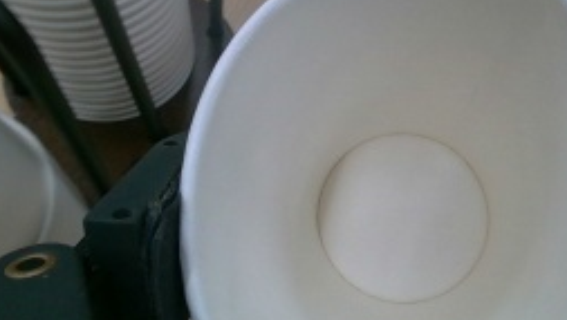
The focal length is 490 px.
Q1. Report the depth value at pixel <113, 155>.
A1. Roughly 220 millimetres.

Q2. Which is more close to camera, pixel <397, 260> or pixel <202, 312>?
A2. Pixel <202, 312>.

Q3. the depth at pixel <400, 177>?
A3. Roughly 125 millimetres.

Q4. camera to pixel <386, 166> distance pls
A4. Roughly 126 millimetres.

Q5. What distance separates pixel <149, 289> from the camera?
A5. Roughly 70 millimetres.

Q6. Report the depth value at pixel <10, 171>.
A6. Roughly 141 millimetres.

